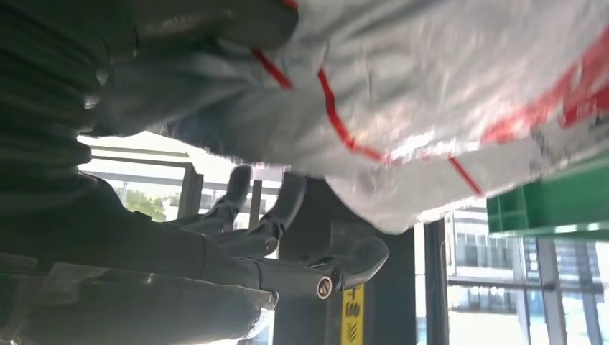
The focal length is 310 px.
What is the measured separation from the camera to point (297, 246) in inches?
12.24

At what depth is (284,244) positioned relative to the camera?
1.020ft

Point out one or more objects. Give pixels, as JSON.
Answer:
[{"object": "green crate", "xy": [552, 205]}, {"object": "bag", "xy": [431, 122]}]
